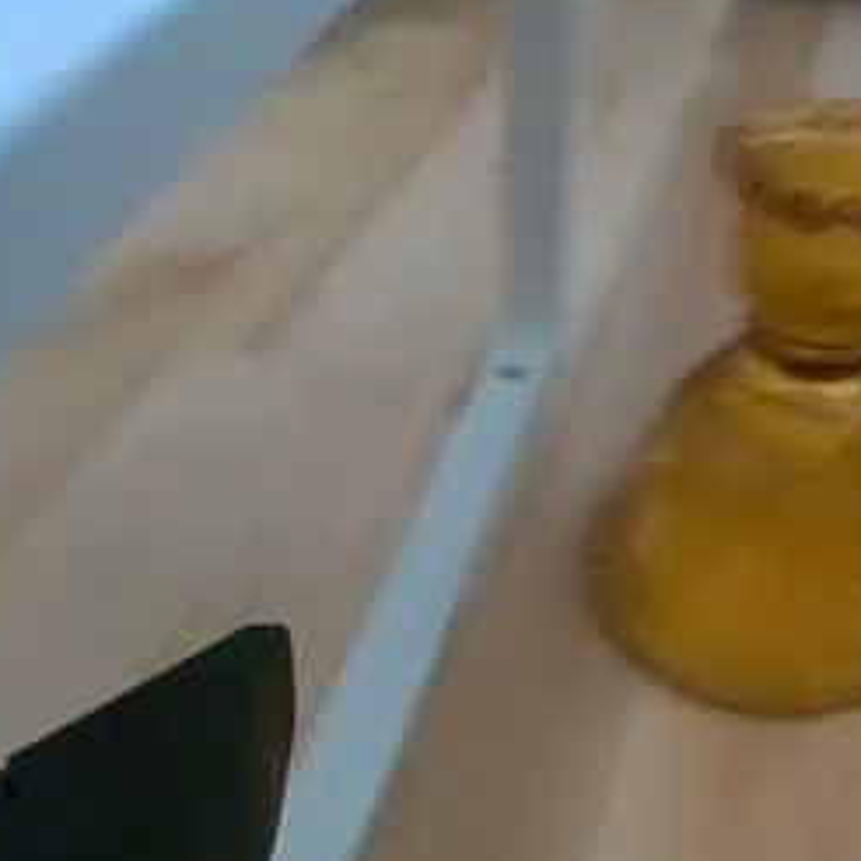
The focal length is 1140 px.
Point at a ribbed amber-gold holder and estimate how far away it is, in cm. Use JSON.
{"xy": [761, 582], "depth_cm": 20.0}
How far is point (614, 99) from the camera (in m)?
0.406
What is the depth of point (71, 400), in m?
0.273
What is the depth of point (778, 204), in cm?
16.6
